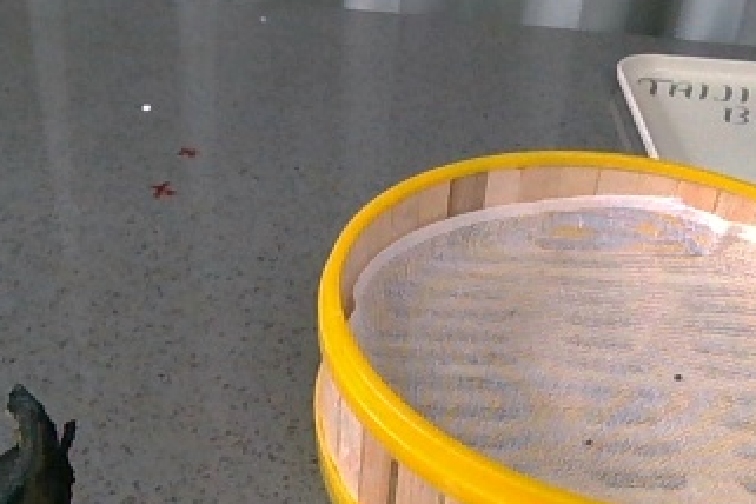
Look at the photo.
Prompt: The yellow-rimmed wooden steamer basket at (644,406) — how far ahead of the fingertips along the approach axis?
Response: 7.4in

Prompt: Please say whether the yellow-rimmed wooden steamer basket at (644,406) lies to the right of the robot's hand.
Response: yes

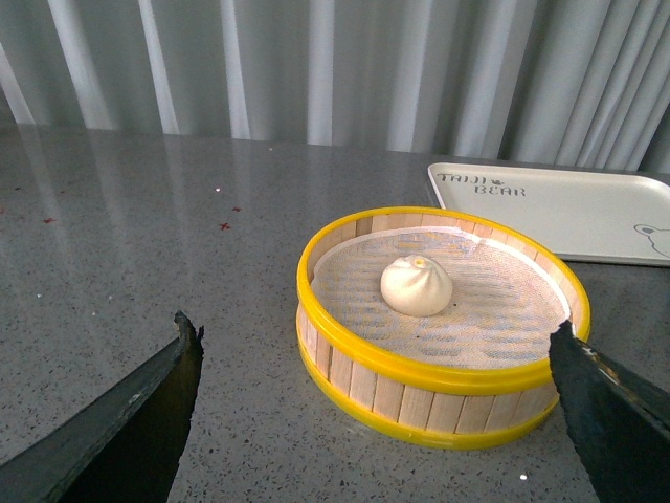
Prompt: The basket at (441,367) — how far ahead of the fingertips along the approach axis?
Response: 3.8in

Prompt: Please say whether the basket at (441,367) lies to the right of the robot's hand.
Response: yes

